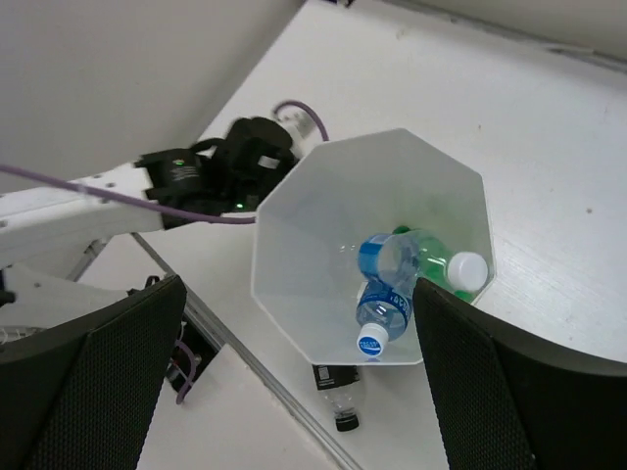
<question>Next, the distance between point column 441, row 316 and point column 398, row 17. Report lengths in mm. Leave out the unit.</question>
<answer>794</answer>
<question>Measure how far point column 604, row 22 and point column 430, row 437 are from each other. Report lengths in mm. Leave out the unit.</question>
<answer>631</answer>
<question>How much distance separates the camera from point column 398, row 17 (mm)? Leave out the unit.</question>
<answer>748</answer>
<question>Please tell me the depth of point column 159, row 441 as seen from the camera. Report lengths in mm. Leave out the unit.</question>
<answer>662</answer>
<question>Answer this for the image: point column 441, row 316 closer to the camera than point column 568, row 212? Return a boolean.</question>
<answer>True</answer>
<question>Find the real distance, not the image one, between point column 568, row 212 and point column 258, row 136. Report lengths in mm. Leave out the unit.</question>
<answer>440</answer>
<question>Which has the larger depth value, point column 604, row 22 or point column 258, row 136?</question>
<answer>point column 604, row 22</answer>
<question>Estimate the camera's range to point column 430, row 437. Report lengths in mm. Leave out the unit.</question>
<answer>514</answer>
